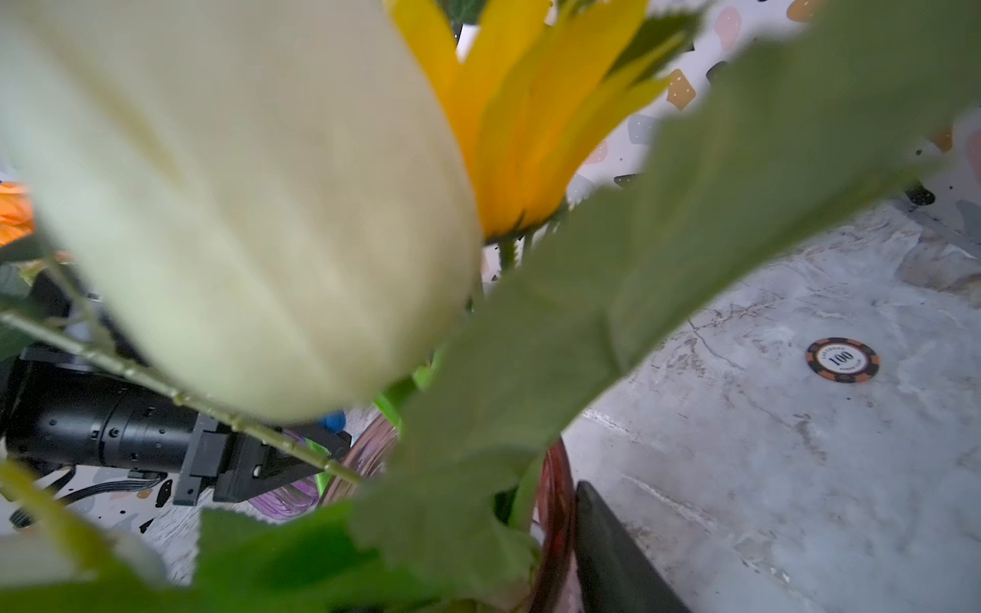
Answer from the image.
Measured from the fingertips, the poker chip seen at (843,360) is 330 mm away.
